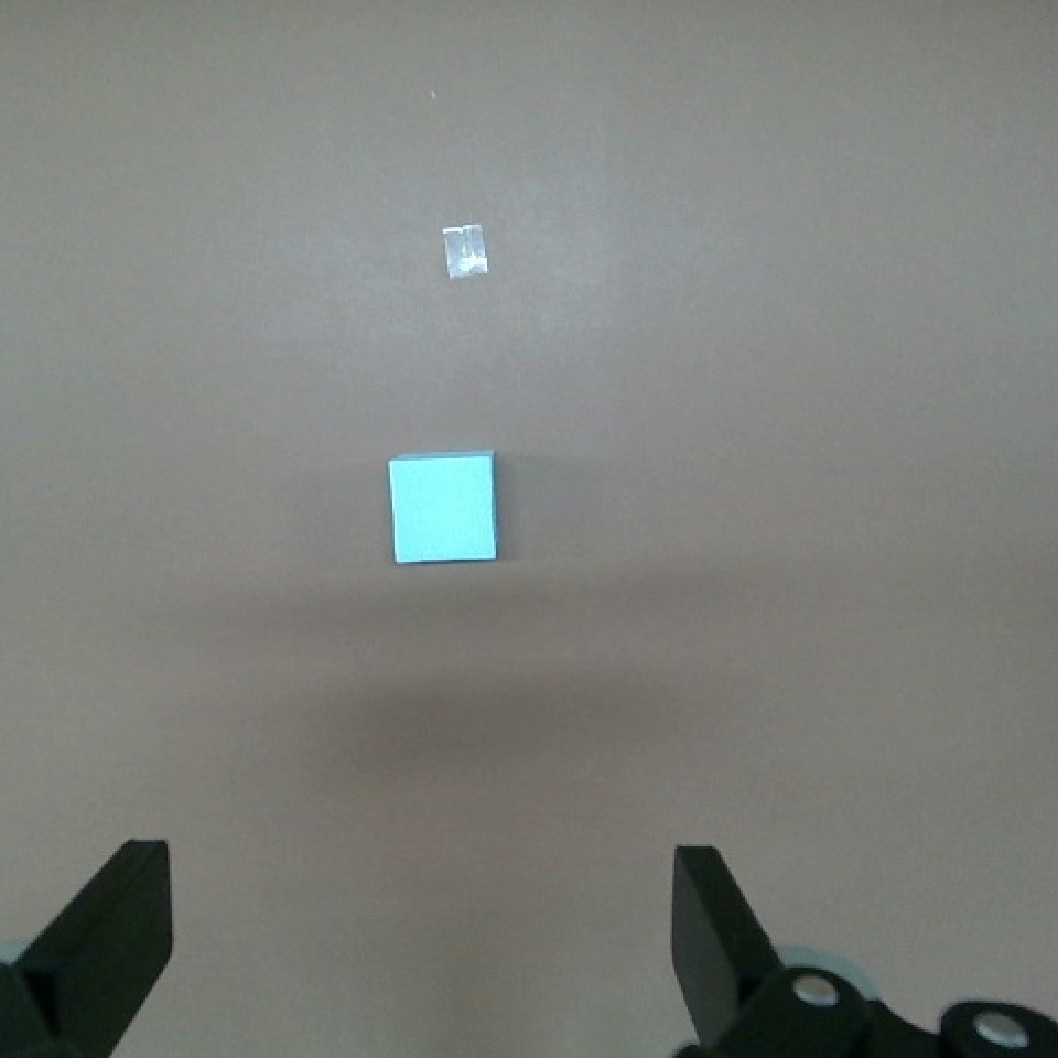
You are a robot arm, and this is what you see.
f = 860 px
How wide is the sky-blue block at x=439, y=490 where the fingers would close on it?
about 0.058m
